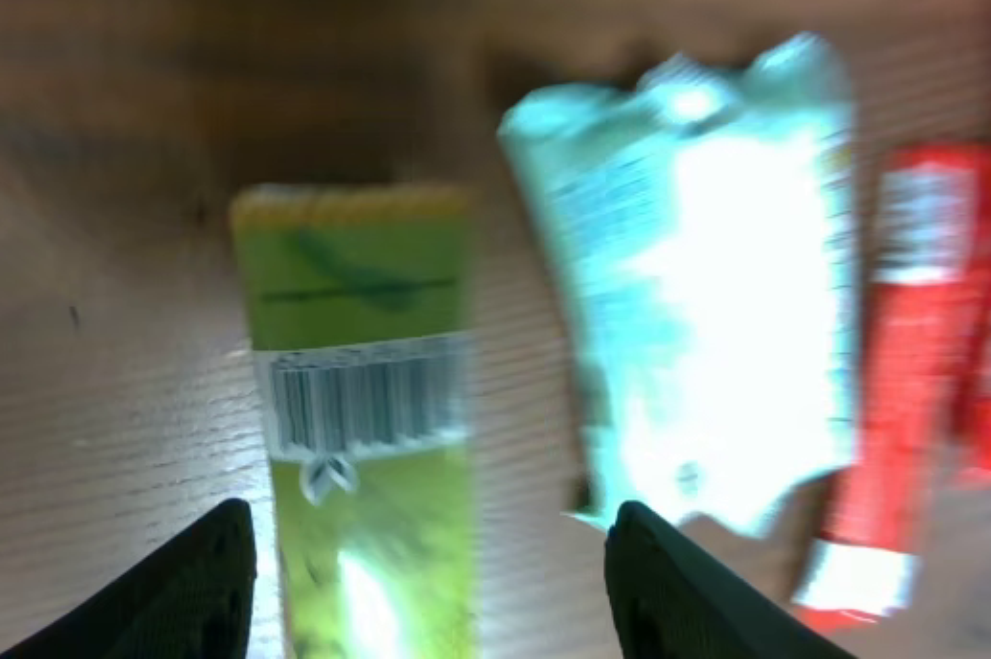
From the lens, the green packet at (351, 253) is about 9.8 centimeters away.
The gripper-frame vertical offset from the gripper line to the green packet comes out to 3.8 centimeters up.
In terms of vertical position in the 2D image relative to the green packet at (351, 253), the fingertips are further down.
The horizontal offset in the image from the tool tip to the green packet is 1.1 centimeters left.
